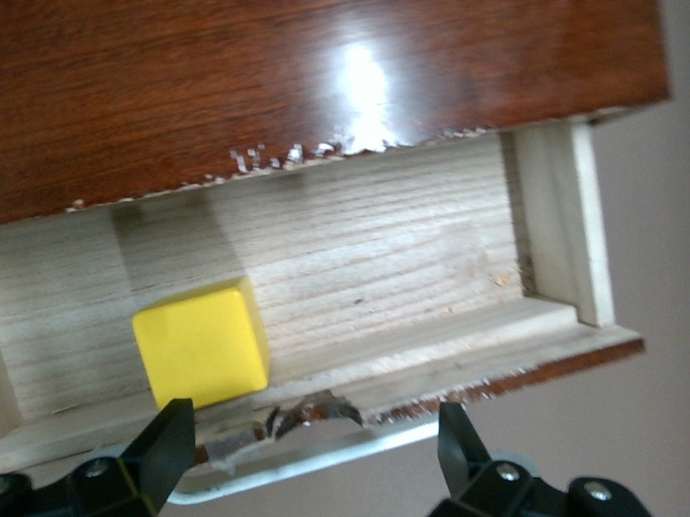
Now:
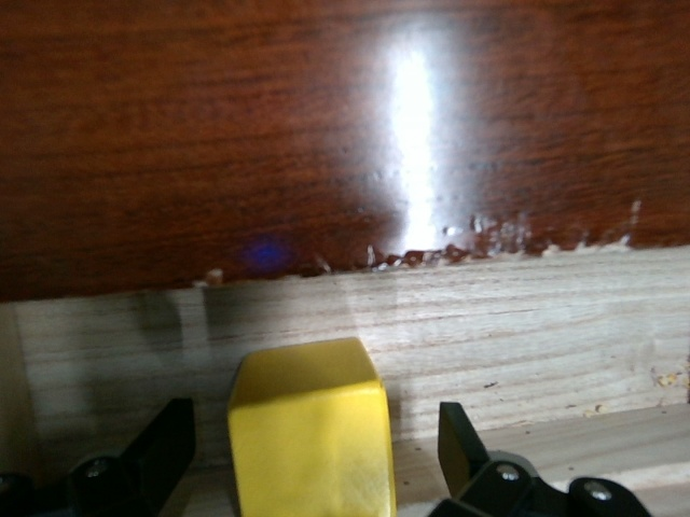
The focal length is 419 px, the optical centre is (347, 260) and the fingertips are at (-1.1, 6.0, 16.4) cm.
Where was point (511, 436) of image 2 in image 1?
[379, 337]
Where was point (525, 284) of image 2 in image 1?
[371, 219]
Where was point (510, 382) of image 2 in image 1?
[375, 297]
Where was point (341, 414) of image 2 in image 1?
[212, 312]
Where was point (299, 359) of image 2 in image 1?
[194, 290]
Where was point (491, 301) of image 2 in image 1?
[346, 235]
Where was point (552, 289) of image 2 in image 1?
[394, 220]
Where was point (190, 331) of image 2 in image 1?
[116, 286]
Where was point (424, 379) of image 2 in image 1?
[305, 302]
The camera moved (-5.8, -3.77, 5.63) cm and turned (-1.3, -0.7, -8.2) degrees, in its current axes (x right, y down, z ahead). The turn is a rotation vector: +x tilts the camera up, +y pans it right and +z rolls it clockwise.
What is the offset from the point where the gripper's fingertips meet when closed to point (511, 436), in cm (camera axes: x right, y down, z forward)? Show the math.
Same point in image 1: (379, 337)
Lens distortion: small
With the camera's turn undone = (379, 337) rotated by (1.3, 0.7, 8.2) degrees = (373, 331)
Disparity in x = 373 - 511 = -138 px
Pixels from centre = 373 - 347 = 26 px
Depth = (focal length · move right - pixels from centre · move ahead) / disparity = (419 · (-5.8) - 26 · 5.63) / (-138) = (-2430.2 - 146.38) / (-138) = -2576.58 / (-138) = 18.7 cm
Right of the camera ≈ 7.4 cm
Down from the camera ≈ 8.0 cm
From the fingertips = (right, down, depth) - fingertips = (7.4, 8.0, 18.7) - (-1.1, 6.0, 16.4) = (8.5, 2.0, 2.3) cm
Between the fingers? no
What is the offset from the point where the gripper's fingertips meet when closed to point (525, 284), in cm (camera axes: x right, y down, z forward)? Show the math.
Same point in image 1: (371, 219)
Lens distortion: small
With the camera's turn undone = (371, 219) rotated by (1.3, 0.7, 8.2) degrees = (382, 214)
Disparity in x = 382 - 525 = -143 px
Pixels from centre = 382 - 347 = 35 px
Depth = (focal length · move right - pixels from centre · move ahead) / disparity = (419 · (-5.8) - 35 · 5.63) / (-143) = (-2430.2 - 197.05) / (-143) = -2627.25 / (-143) = 18.4 cm
Right of the camera = (x - centre x) · depth / focal length = (525 - 347) · 18.4 / 419 = 7.8 cm
Down from the camera = (y - centre y) · depth / focal length = (284 - 260) · 18.4 / 419 = 1.1 cm
From the fingertips = (right, down, depth) - fingertips = (7.8, 1.1, 18.4) - (-1.1, 6.0, 16.4) = (8.9, -4.9, 2.0) cm
Between the fingers? no
